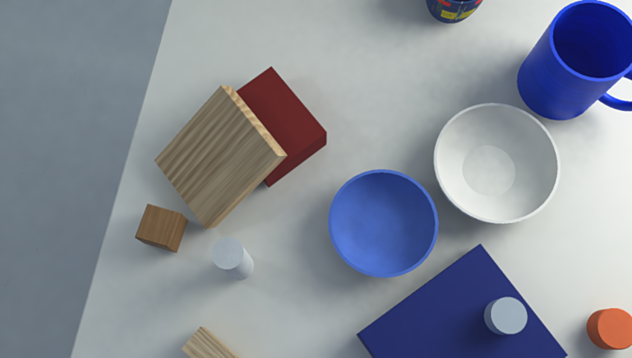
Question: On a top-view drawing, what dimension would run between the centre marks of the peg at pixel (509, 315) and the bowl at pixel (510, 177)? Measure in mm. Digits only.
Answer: 138

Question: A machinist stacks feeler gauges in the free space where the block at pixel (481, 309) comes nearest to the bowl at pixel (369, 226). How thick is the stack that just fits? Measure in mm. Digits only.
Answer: 16

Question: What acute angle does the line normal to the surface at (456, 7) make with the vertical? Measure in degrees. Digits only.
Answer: 88

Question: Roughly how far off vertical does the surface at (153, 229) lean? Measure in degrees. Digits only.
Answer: 90

